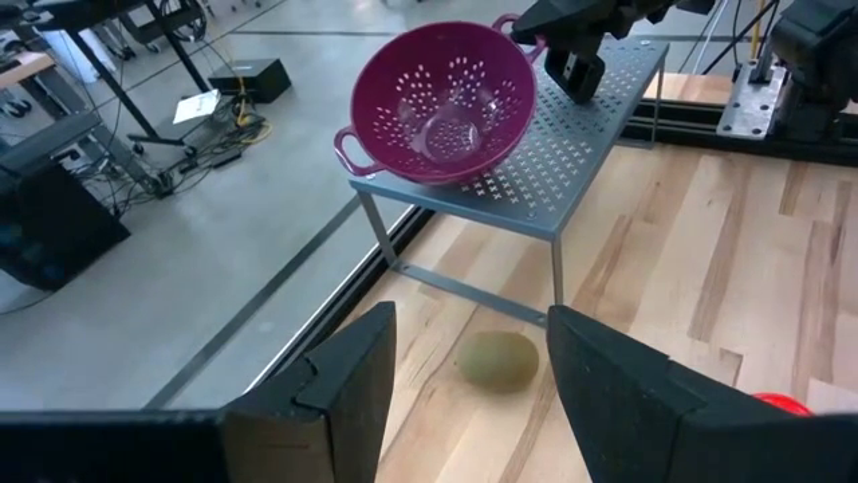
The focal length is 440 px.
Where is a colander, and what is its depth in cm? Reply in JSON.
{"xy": [444, 99], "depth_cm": 39.9}
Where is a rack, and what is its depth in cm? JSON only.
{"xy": [590, 148], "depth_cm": 37.9}
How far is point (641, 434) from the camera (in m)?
0.067
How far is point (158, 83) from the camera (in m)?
3.604
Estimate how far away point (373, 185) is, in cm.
41.2
